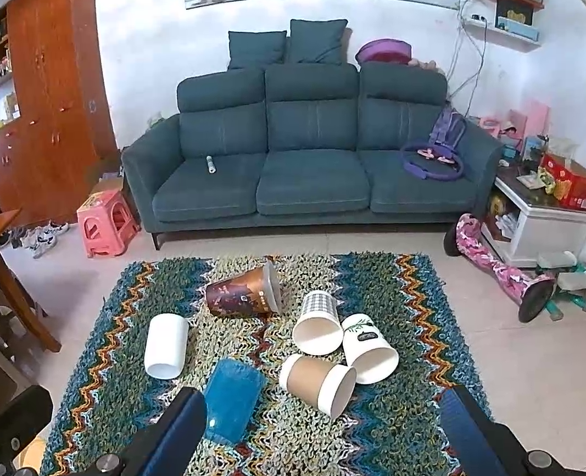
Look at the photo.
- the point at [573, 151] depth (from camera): 152 cm
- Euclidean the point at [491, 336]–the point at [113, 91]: 288 cm
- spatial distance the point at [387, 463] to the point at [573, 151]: 216 cm
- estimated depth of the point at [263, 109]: 206 cm
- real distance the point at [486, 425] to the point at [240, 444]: 37 cm
